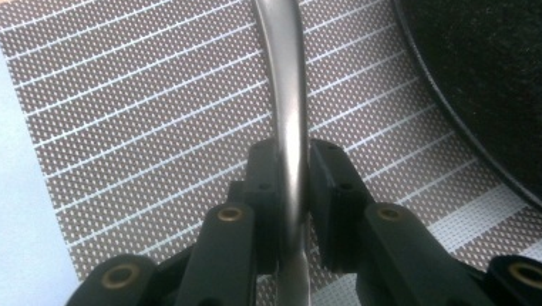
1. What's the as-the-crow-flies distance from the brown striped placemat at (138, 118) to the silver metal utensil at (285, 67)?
About 6 centimeters, straight-line.
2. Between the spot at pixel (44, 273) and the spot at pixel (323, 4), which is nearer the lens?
Closer: the spot at pixel (44, 273)
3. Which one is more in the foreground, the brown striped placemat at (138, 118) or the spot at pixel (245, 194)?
The spot at pixel (245, 194) is nearer.
